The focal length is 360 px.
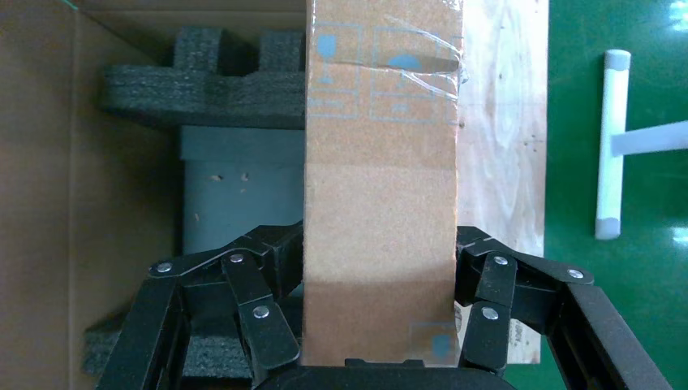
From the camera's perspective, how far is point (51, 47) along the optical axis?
0.288 meters

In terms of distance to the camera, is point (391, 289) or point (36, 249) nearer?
point (391, 289)

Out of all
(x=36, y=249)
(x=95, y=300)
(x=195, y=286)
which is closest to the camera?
(x=195, y=286)

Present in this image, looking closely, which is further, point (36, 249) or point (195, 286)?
point (36, 249)

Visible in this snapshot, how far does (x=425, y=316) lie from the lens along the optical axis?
0.119m

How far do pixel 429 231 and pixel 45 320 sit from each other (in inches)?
13.40

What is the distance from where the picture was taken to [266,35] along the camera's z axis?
333 mm

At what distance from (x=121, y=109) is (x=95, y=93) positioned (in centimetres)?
2.9

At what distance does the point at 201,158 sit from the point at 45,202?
151 mm

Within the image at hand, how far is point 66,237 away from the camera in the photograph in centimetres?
31.1

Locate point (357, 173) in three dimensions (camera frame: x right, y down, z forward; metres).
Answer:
(0.004, -0.008, 0.115)

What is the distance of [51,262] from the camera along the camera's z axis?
29.7 centimetres

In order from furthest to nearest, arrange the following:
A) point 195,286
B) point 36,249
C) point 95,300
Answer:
point 95,300
point 36,249
point 195,286

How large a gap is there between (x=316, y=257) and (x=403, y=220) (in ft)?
0.101

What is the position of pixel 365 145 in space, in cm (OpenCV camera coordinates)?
(0.6, -1.7, 11.5)

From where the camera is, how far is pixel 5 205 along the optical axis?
0.256 metres

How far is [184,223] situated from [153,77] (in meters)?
0.178

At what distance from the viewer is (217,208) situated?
0.436m

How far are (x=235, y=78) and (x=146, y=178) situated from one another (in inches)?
7.10

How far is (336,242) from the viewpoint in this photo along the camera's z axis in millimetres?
116

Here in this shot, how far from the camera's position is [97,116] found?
34.0 cm

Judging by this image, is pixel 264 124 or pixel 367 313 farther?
pixel 264 124

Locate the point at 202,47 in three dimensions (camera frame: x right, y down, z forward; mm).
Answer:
(-138, -145, 336)
